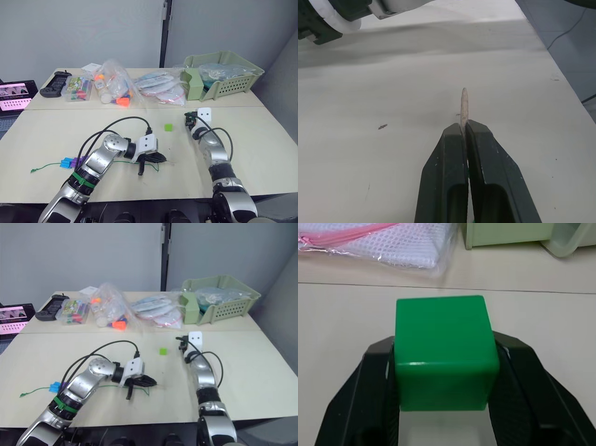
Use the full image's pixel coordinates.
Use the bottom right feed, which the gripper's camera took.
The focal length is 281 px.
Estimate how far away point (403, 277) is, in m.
0.216
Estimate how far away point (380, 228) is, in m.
0.217
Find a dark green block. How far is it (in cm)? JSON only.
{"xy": [445, 353], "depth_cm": 7.5}
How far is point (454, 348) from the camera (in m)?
0.075
